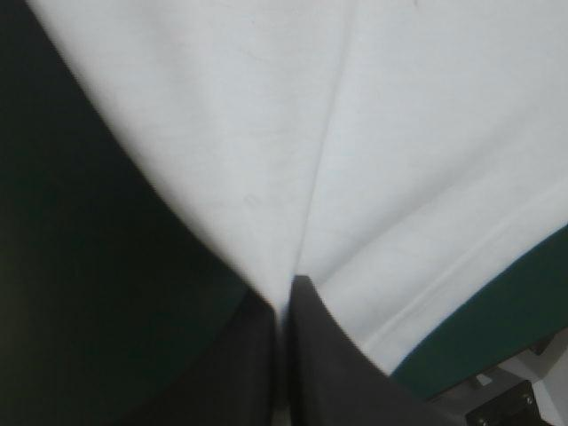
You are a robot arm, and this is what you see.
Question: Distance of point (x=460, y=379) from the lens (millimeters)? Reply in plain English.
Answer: Seen from the camera, point (x=460, y=379) lies at a depth of 290mm.

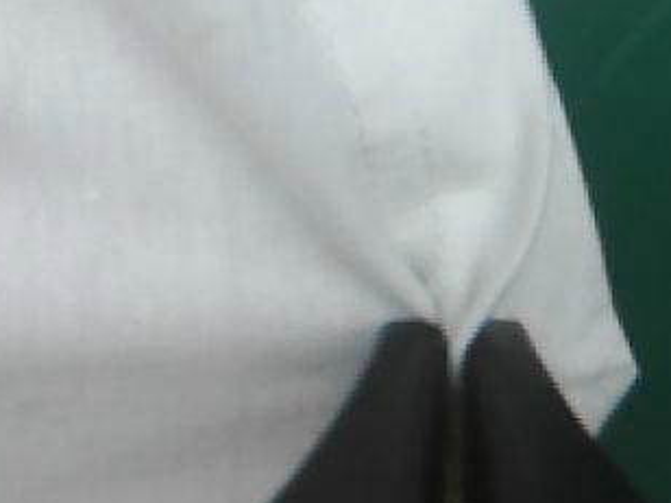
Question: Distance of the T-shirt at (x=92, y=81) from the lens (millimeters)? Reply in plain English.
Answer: Seen from the camera, the T-shirt at (x=92, y=81) lies at a depth of 114mm.

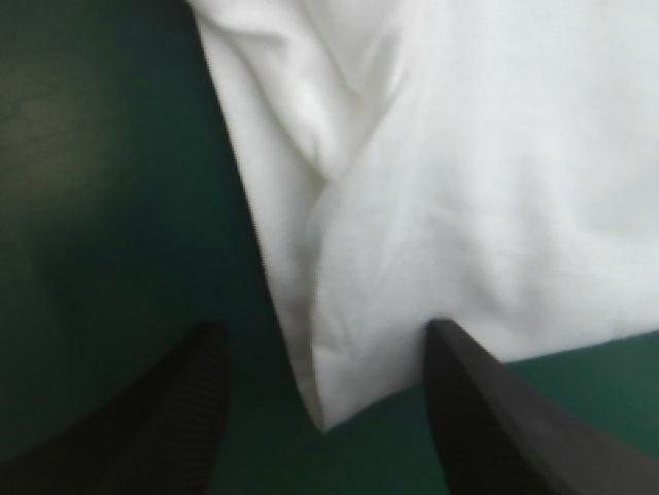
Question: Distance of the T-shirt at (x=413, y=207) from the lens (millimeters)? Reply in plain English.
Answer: Seen from the camera, the T-shirt at (x=413, y=207) lies at a depth of 98mm.

